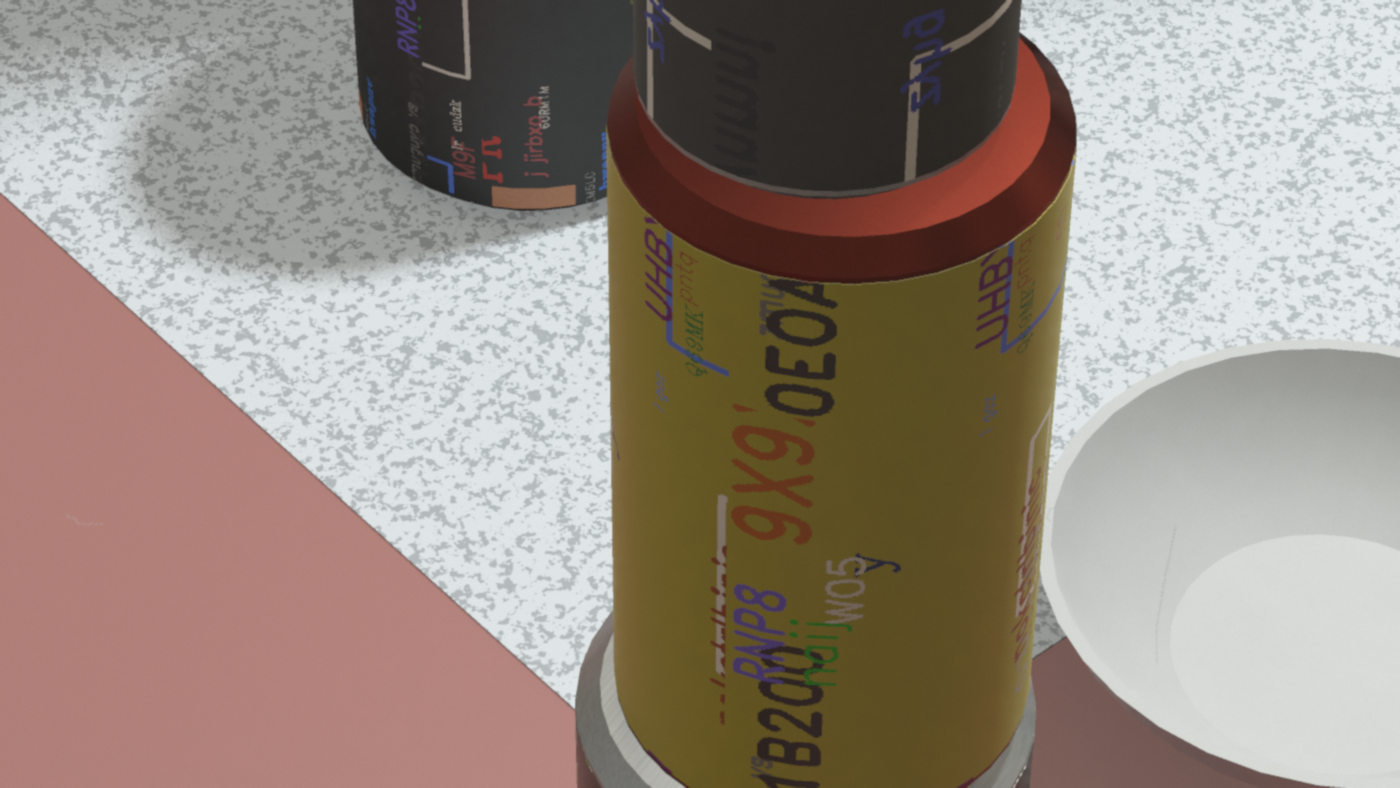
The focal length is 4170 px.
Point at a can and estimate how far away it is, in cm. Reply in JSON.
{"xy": [833, 455], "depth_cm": 58.5}
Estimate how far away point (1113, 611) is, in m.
0.860
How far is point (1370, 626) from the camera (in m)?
0.869
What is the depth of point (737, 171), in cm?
56.2
